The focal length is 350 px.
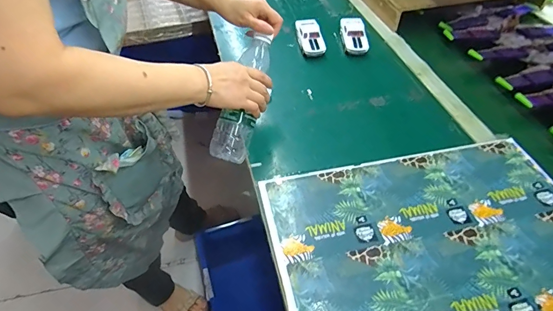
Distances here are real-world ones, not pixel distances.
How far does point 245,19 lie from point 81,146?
0.33 m

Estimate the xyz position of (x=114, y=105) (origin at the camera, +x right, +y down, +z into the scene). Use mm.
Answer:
(-178, -55, 379)

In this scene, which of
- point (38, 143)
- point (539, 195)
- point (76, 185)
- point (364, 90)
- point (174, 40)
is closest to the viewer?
point (38, 143)

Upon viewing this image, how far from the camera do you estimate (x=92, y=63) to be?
34.5 cm

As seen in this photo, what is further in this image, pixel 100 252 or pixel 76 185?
pixel 100 252

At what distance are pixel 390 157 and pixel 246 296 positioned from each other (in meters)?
0.76

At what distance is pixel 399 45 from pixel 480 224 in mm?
485

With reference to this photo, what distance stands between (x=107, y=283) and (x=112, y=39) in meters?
0.48

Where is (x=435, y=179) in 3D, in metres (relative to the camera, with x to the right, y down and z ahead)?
(0.256, 0.039, 0.578)

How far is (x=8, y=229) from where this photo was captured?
4.472 feet

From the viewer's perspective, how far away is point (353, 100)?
715mm

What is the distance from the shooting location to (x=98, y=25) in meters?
0.41

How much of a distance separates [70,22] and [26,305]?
3.555ft

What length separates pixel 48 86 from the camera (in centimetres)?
31.6

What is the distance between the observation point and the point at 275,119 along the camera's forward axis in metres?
0.68

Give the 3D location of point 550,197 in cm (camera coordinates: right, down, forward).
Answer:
(41.8, 6.5, 55.5)

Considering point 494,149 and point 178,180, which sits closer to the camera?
point 494,149

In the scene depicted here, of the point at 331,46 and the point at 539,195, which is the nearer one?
the point at 539,195

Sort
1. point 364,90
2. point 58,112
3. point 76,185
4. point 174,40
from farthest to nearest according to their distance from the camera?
point 174,40 > point 364,90 > point 76,185 > point 58,112

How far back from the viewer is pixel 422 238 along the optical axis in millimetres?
505

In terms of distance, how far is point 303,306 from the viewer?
0.44m

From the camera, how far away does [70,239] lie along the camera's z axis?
0.53 m

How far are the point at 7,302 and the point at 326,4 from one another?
137.4 centimetres
